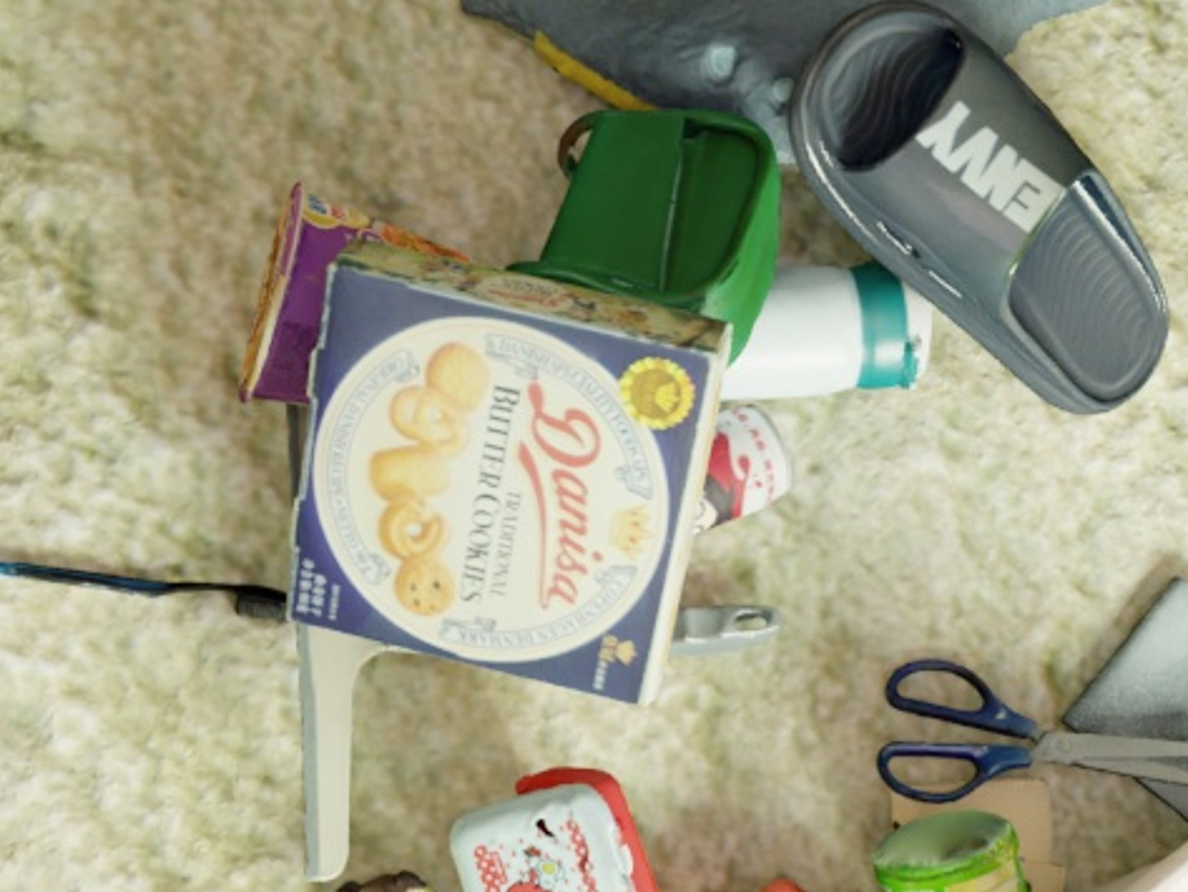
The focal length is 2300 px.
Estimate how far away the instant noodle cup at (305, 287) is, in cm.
111.8
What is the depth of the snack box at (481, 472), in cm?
105.8
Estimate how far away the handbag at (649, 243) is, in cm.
109.4
